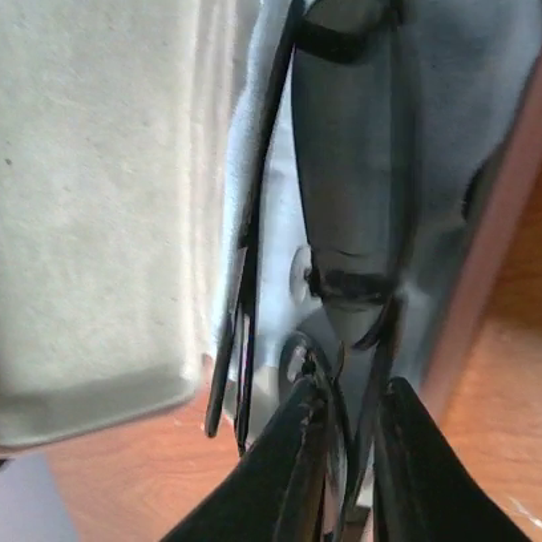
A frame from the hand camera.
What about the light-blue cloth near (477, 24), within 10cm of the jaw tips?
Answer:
yes
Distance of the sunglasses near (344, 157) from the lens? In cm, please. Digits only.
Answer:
9.4
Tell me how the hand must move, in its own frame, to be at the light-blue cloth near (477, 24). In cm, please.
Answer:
right 2.0 / up 6.3 / forward 1.9
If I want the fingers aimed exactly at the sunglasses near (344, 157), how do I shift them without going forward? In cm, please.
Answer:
left 0.2 / up 4.0
